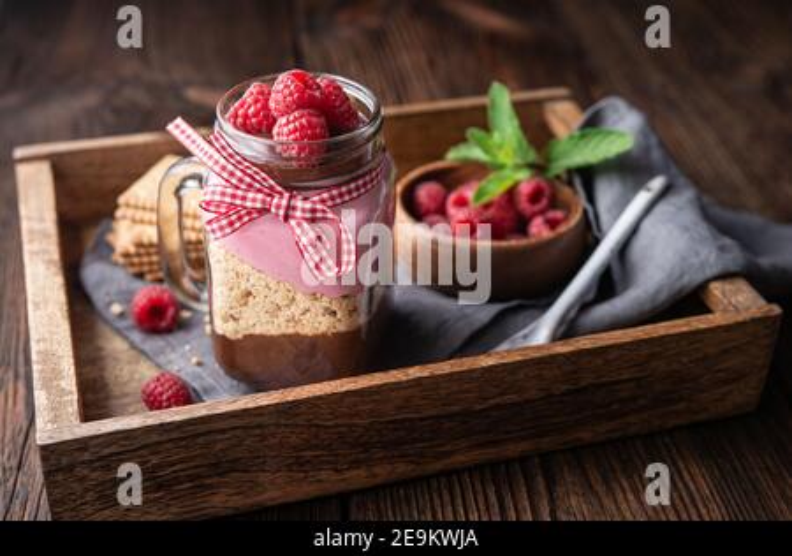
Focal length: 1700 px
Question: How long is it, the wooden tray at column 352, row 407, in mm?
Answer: 331

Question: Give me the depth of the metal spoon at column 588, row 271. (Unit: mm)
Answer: 842

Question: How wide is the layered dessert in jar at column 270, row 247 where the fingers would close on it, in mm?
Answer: 81

